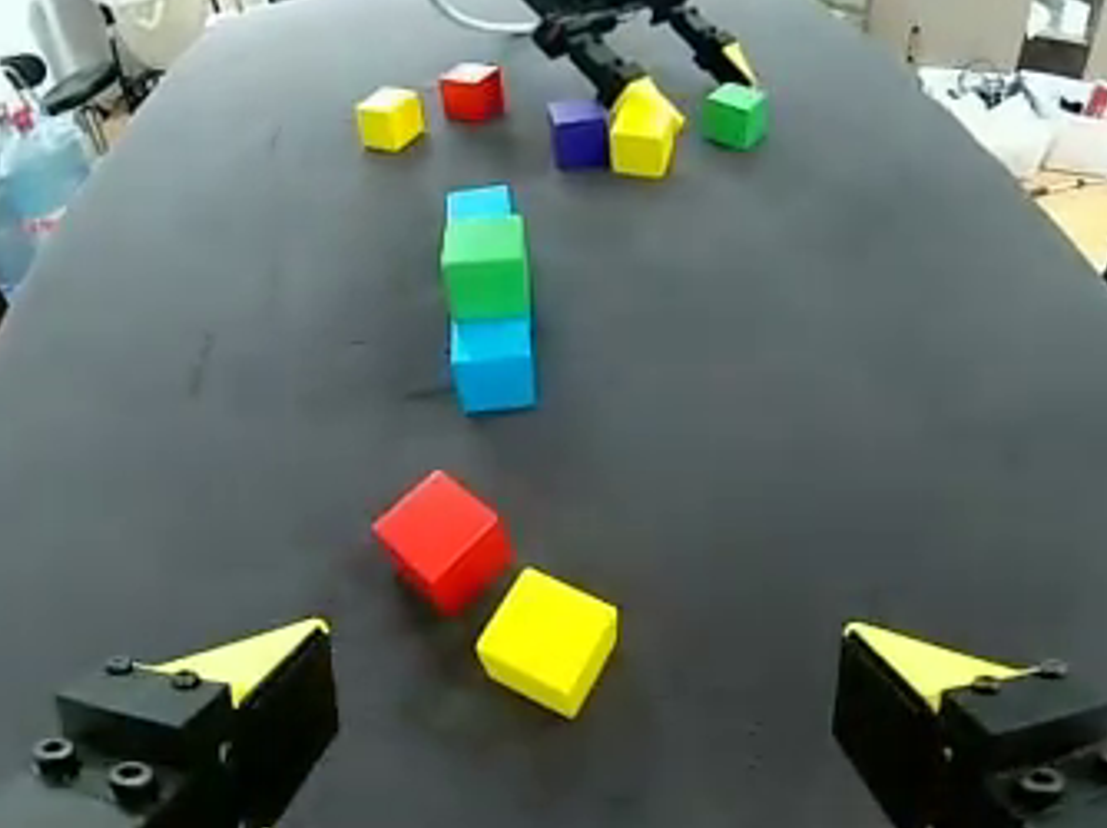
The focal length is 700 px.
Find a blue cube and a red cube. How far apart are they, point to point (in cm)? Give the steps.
Blue cube: at (488, 349), depth ~ 26.5 cm
Red cube: at (442, 538), depth ~ 21.5 cm
Offset in the image plane ~ 6.2 cm
Depth offset = 26.5 - 21.5 = 5.0 cm
Total distance = sqrt(offset in the image plane**2 + depth offset**2) = sqrt(6.2**2 + 5.0**2) = 8.0 cm
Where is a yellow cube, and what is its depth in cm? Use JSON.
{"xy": [545, 644], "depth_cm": 19.1}
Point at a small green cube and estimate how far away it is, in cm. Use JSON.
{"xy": [737, 114], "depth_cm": 39.6}
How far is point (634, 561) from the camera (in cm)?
23.8
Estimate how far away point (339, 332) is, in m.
0.318
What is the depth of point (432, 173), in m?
0.407
